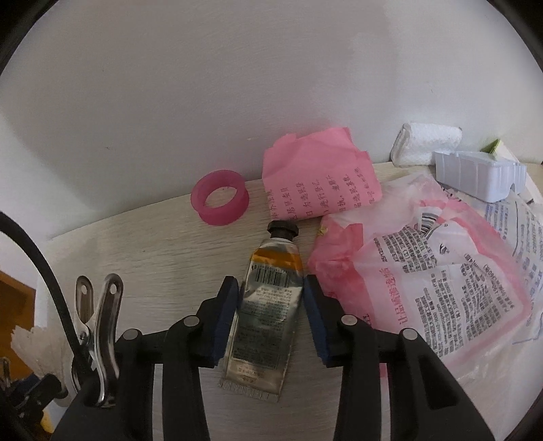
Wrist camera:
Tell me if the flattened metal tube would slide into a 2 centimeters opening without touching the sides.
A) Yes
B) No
B)
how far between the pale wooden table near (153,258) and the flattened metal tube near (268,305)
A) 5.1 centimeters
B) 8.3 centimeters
B)
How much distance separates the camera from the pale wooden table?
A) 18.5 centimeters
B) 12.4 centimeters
B)
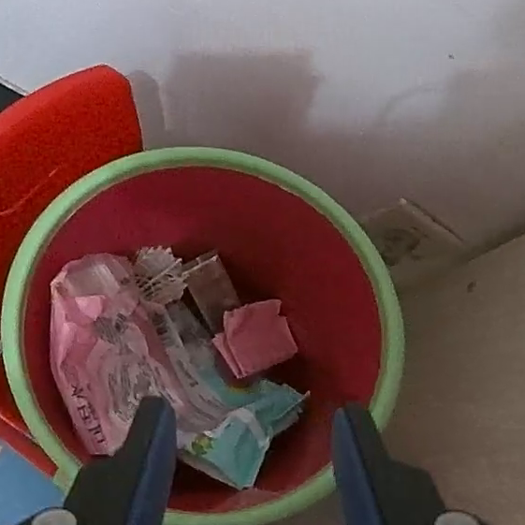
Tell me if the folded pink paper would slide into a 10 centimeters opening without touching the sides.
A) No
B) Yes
B)
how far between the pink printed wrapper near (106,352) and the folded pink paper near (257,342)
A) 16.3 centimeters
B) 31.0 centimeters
A)
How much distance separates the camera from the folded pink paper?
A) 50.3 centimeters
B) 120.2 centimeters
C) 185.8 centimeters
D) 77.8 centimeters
A)
